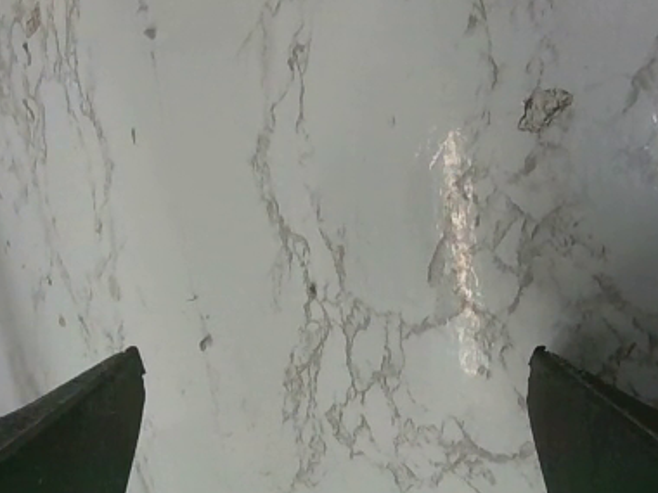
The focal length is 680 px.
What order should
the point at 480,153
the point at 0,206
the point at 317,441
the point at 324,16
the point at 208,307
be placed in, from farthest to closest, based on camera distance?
1. the point at 0,206
2. the point at 208,307
3. the point at 317,441
4. the point at 324,16
5. the point at 480,153

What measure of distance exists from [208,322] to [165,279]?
0.034 m

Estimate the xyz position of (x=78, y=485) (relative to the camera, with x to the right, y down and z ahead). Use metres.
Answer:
(-0.042, 0.040, 0.111)

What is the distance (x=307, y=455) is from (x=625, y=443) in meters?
0.151

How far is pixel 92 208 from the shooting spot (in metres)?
0.326

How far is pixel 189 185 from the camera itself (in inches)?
9.94

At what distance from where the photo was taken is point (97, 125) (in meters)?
0.302

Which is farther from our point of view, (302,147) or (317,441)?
(317,441)

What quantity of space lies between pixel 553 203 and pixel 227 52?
0.397 feet

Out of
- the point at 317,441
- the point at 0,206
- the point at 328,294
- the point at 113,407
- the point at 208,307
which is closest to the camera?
the point at 113,407

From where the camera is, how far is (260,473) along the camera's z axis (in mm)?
259

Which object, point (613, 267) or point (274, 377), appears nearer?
point (613, 267)

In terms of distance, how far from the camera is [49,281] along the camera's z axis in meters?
0.400

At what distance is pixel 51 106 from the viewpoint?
0.340 metres

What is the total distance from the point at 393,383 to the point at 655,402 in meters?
0.075

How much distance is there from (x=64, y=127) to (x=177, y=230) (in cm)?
10.8

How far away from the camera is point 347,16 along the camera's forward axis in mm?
174

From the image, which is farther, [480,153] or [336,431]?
[336,431]

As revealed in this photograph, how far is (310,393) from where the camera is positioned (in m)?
0.222

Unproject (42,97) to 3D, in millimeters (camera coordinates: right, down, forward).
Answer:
(-144, -75, 346)

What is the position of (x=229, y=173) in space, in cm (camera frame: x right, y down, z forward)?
(-3.3, -2.4, 23.0)

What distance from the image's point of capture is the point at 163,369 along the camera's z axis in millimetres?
306

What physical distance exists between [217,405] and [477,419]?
13.5cm
